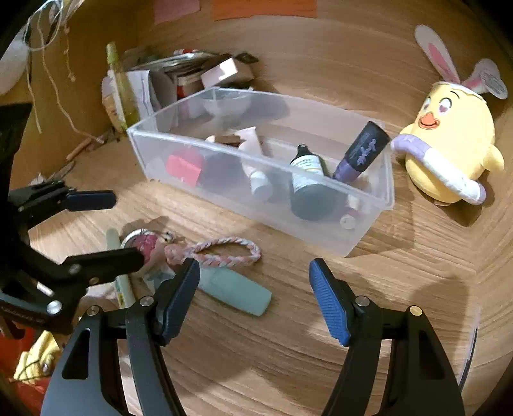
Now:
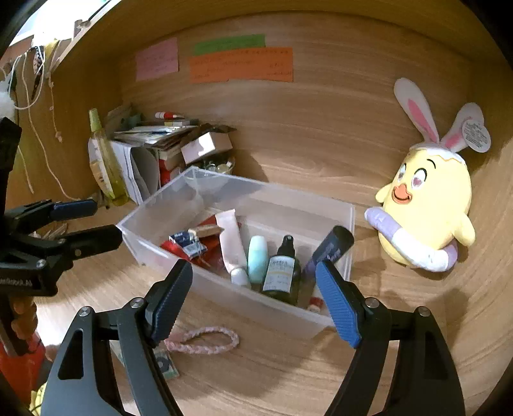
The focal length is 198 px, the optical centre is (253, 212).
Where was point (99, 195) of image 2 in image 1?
[111, 132]
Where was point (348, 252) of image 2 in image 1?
[385, 151]
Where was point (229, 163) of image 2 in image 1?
[251, 88]
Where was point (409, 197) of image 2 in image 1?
[436, 123]
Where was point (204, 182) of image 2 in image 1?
[225, 104]
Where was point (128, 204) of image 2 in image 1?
hidden
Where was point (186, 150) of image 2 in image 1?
[206, 77]
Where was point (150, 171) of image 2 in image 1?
[167, 96]
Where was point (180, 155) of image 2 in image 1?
[199, 82]
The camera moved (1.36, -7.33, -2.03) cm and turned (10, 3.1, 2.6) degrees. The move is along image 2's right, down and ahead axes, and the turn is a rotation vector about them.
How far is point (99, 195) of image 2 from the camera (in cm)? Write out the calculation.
Match in image 1: (111, 132)
Lens distortion: too large to triangulate
Depth ≈ 38.8 cm
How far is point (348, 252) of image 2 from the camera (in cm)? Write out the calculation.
Match in image 1: (385, 151)
Lens distortion: too large to triangulate
Depth ≈ 17.5 cm
